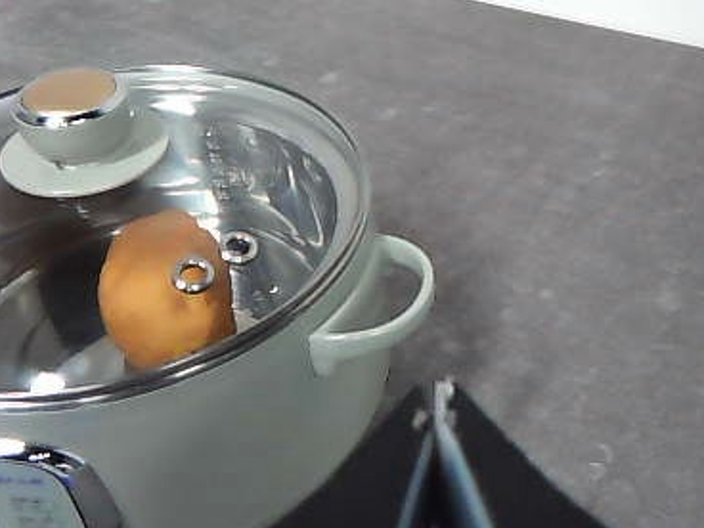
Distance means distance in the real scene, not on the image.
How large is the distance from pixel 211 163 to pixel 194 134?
18 millimetres

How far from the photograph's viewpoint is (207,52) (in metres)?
0.807

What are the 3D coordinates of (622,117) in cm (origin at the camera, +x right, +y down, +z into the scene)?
(21.9, -11.9, 68.0)

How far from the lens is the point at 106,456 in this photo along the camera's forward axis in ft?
1.107

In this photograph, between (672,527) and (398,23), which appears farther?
(398,23)

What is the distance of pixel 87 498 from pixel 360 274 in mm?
139

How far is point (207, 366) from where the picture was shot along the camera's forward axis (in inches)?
13.03

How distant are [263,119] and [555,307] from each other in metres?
0.211

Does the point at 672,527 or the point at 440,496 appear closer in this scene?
the point at 440,496

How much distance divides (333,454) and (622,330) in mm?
200

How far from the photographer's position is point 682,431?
448mm

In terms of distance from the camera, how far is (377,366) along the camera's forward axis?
16.91 inches

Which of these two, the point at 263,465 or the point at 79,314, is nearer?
the point at 263,465

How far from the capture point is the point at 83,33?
84.9 centimetres

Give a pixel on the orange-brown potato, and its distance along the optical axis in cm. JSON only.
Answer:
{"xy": [167, 289], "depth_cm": 40.8}

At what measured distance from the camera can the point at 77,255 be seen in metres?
0.491

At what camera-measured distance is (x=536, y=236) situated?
576 mm

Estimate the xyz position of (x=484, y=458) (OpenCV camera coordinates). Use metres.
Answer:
(0.016, 0.023, 0.103)
